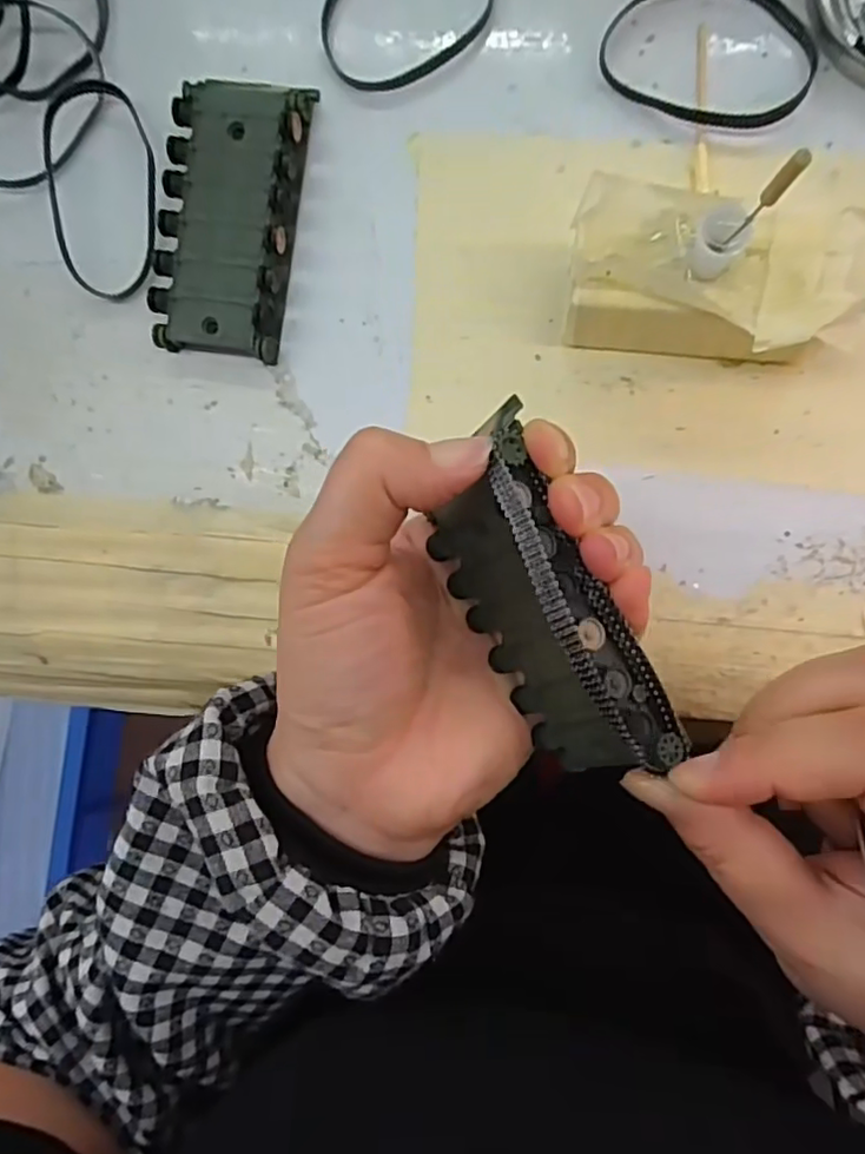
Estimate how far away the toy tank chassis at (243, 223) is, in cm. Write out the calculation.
Edges: (250, 82), (214, 354)
Actual size ≈ 9.5 cm
Apparent size = √((250 − 214)² + (354 − 82)²) = 274 px
Focal length ≈ 700 px
Distance = focal length × actual size / apparent size = 700 × 9.5 / 274 = 24.3 cm
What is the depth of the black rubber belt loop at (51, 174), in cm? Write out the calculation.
Edges: (94, 78), (109, 303)
Actual size ≈ 8.0 cm
Apparent size = √((109 − 94)² + (303 − 78)²) = 225 px
Distance = focal length × actual size / apparent size = 700 × 8.0 / 225 = 24.9 cm
